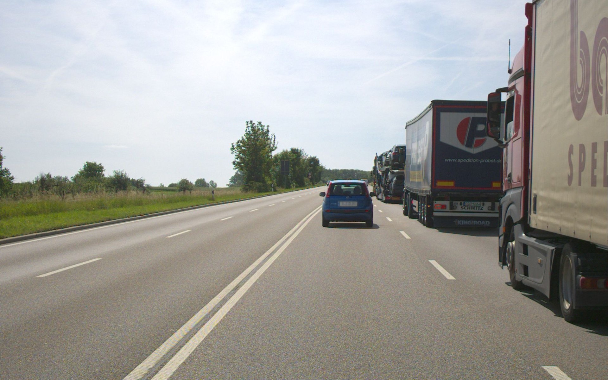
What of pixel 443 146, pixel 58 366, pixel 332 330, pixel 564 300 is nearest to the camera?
pixel 58 366

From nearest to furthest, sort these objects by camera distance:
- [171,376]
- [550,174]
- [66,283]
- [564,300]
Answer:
1. [171,376]
2. [564,300]
3. [550,174]
4. [66,283]

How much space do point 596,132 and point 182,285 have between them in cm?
715

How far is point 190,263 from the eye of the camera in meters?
19.9

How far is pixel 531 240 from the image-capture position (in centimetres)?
1436

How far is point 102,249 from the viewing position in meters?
24.1

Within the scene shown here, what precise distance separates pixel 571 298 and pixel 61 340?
553cm

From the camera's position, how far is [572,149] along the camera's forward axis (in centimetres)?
1177

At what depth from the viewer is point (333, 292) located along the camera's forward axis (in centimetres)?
1488

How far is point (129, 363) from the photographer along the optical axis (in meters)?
9.04

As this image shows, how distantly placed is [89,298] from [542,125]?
6294mm

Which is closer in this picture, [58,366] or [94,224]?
[58,366]

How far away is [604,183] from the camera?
1039cm

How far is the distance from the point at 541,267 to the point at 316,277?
4502 millimetres

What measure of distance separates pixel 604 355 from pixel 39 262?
12.9m

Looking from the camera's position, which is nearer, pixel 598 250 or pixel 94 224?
pixel 598 250

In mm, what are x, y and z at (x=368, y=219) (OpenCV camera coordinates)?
(2087, 1050, 34298)

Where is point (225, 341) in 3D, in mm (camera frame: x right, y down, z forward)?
(-720, 1463, 10276)

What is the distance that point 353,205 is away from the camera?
34.1 meters

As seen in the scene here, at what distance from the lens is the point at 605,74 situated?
10378mm

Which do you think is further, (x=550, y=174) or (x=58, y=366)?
(x=550, y=174)

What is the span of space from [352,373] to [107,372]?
1.96m

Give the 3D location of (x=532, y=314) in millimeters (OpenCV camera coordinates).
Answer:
(2676, 1481, 12599)
